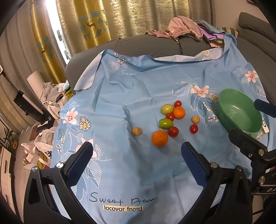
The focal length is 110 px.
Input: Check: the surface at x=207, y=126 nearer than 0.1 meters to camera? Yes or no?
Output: no
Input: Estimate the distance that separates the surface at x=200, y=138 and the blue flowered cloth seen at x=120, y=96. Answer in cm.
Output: 35.0 centimeters
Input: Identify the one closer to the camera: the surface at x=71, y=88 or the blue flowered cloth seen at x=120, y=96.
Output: the blue flowered cloth seen at x=120, y=96
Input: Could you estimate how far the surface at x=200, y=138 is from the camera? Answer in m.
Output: 0.269 meters
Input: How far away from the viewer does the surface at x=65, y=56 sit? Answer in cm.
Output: 73.5 centimeters
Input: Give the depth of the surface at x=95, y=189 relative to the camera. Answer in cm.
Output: 21.1 centimeters
